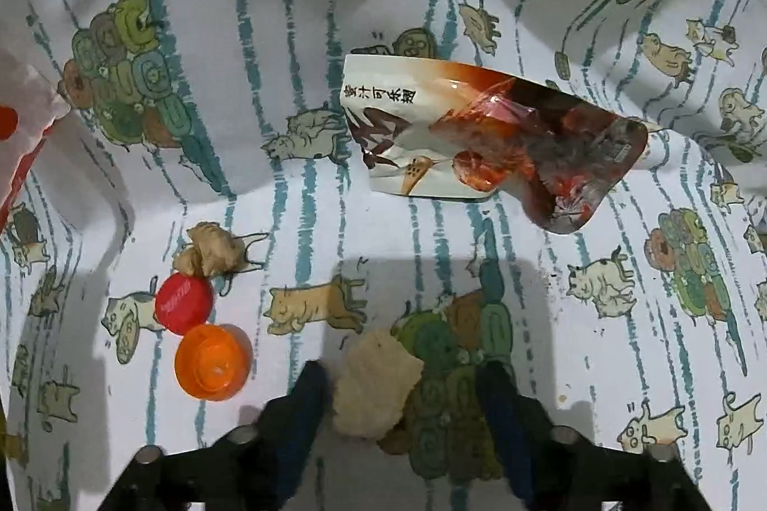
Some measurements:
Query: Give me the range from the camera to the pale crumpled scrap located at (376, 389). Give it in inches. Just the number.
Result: 4.8
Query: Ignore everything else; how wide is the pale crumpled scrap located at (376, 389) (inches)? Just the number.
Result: 1.0
